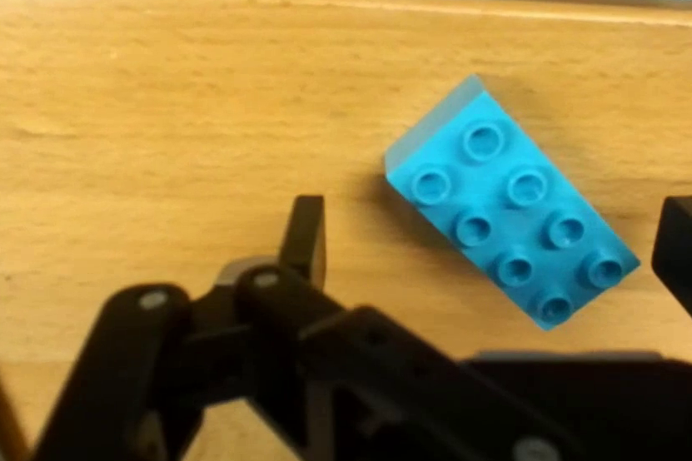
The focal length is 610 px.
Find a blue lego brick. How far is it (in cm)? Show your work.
Pixel: (467, 167)
Opposite edges: (462, 251), (557, 168)
Span in the image = sqrt((557 - 462)**2 + (251 - 168)**2) = 126 px
True span ~ 3.6 cm
Distance from the camera = focal length * true span / span in the image = 610 * 3.6 / 126 = 17.4 cm
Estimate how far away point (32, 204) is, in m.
0.203
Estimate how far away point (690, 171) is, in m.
0.203
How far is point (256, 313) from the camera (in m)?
0.107
